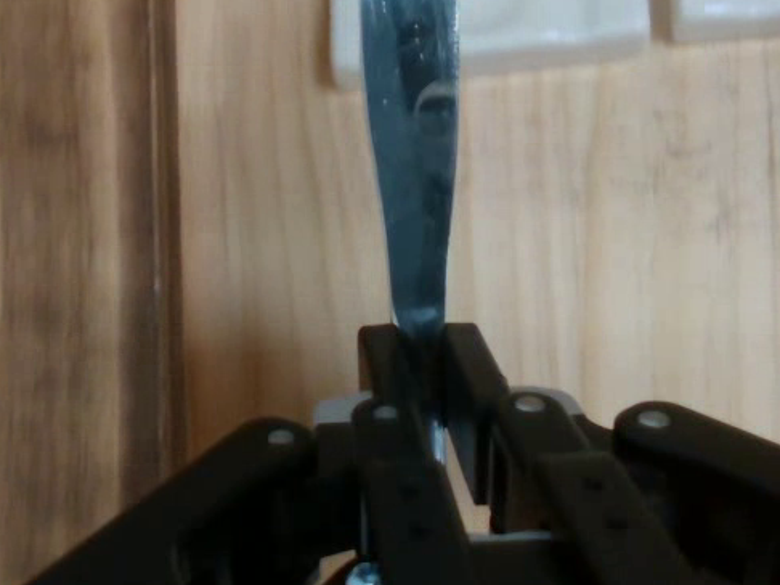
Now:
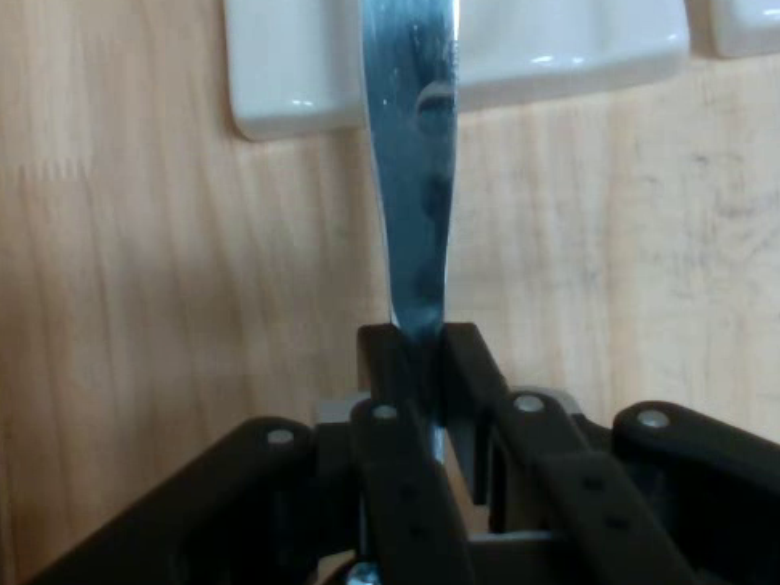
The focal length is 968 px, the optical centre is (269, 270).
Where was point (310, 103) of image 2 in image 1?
hidden
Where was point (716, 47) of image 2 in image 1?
[672, 34]
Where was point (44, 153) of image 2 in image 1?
[187, 90]
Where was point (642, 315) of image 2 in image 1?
[610, 222]
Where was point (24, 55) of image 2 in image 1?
[178, 20]
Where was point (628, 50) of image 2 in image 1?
[609, 32]
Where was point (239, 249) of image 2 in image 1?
[325, 165]
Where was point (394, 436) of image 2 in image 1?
on the gripper
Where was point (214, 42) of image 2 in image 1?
[317, 17]
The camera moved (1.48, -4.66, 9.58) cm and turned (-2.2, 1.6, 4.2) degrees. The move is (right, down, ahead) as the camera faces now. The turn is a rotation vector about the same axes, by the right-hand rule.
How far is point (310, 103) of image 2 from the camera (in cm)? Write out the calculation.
Same point in image 1: hidden, so can't triangulate
Depth ≈ 22.6 cm
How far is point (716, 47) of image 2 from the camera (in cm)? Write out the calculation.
Same point in image 1: (672, 34)
Lens distortion: small
With the camera's turn undone = (672, 34) rotated by (2.2, -1.6, -4.2) degrees = (625, -31)
Shift in x = 625 - 716 = -91 px
Pixels from centre = 625 - 269 = 356 px
Depth = (focal length × move right - pixels from centre × move ahead) / shift = (968 × 1.48 - 356 × 9.58) / (-91) = (1432.64 - 3410.48) / (-91) = -1977.84 / (-91) = 21.7 cm
